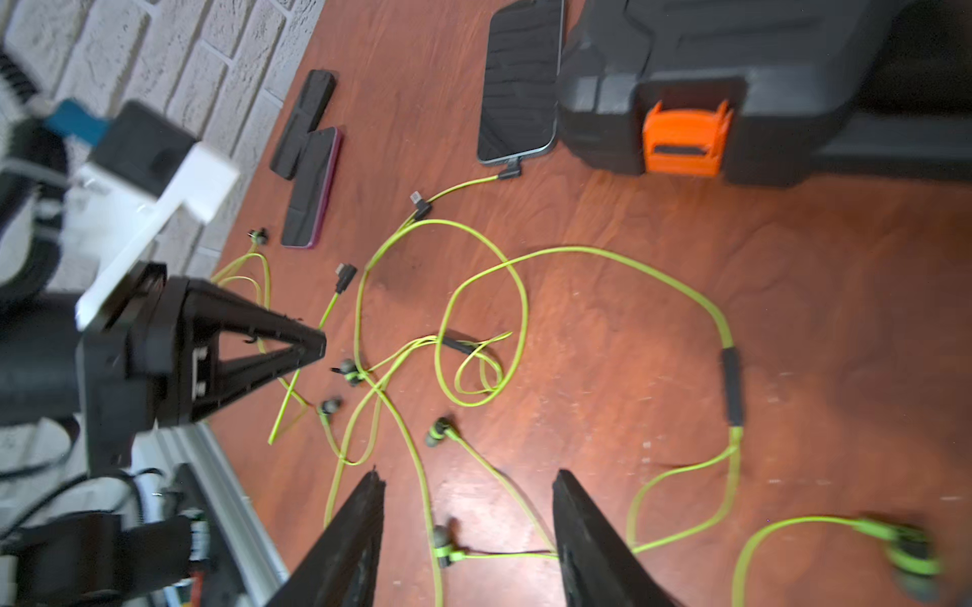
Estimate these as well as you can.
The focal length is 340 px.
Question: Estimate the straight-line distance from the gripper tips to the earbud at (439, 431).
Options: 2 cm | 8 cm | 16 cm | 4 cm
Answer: 16 cm

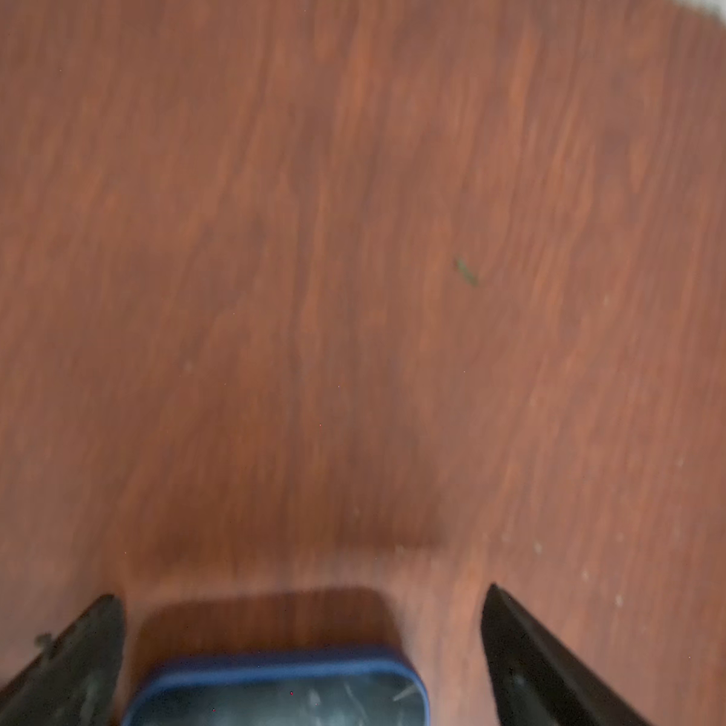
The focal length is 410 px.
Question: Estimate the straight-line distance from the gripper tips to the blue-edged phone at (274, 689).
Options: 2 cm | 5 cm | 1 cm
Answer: 2 cm

